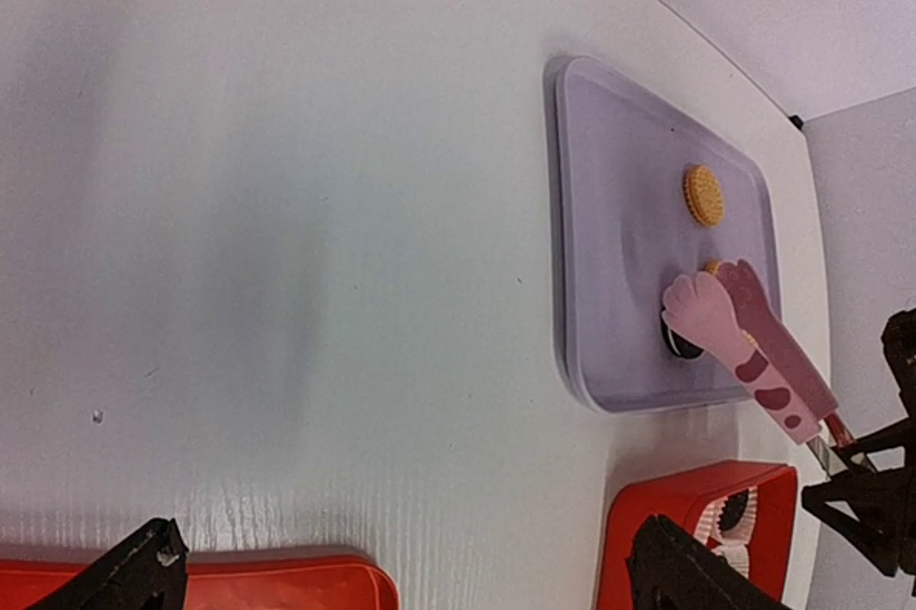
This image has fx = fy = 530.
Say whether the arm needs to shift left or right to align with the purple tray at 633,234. right
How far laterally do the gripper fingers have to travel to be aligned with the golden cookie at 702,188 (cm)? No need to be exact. right by 22
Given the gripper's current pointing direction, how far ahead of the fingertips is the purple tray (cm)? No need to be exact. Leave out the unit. 23
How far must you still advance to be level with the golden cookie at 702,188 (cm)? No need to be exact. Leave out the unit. 29
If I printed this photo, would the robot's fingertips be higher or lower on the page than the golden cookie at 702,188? lower
